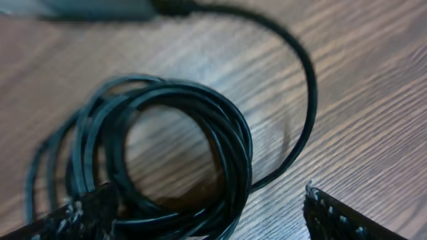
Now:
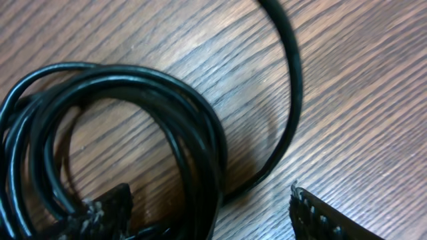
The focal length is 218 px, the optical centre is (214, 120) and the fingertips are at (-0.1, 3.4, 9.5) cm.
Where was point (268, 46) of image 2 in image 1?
[288, 75]
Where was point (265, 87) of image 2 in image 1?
[282, 106]
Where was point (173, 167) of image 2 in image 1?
[208, 162]
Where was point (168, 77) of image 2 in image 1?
[214, 92]
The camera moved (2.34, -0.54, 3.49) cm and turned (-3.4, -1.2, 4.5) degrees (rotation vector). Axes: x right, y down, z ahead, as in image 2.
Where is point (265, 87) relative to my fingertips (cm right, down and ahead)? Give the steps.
In image 1: (282, 106)
Lens distortion: small
Without the rotation = (282, 106) rotated by (3.4, 1.2, -4.5) degrees = (286, 87)
Parallax in x = 286 - 265 = 21 px
Pixels from centre = 286 - 214 = 72 px
Depth = (focal length × move right - pixels from centre × move ahead) / parallax = (218 × 2.34 - 72 × 3.49) / 21 = (510.12 - 251.28) / 21 = 258.84 / 21 = 12.3 cm
Right of the camera = (x - centre x) × depth / focal length = (265 - 214) × 12.3 / 218 = 2.9 cm
Down from the camera = (y - centre y) × depth / focal length = (87 - 120) × 12.3 / 218 = -1.9 cm
From the fingertips = (right, down, depth) - fingertips = (2.9, -1.9, 12.3) - (-0.1, 3.4, 9.5) = (3.0, -5.3, 2.8) cm
Would the fingertips close on that exact spot? no
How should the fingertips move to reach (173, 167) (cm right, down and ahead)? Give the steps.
In image 1: (208, 162)
Lens distortion: small
Without the rotation = (208, 162) rotated by (3.4, 1.2, -4.5) degrees = (215, 149)
Parallax in x = 215 - 173 = 42 px
Pixels from centre = 215 - 214 = 1 px
Depth = (focal length × move right - pixels from centre × move ahead) / parallax = (218 × 2.34 - 1 × 3.49) / 42 = (510.12 - 3.49) / 42 = 506.63 / 42 = 12.1 cm
Right of the camera = (x - centre x) × depth / focal length = (173 - 214) × 12.1 / 218 = -2.3 cm
Down from the camera = (y - centre y) × depth / focal length = (167 - 120) × 12.1 / 218 = 2.6 cm
From the fingertips = (right, down, depth) - fingertips = (-2.3, 2.6, 12.1) - (-0.1, 3.4, 9.5) = (-2.2, -0.8, 2.6) cm
Would the fingertips close on that exact spot? no
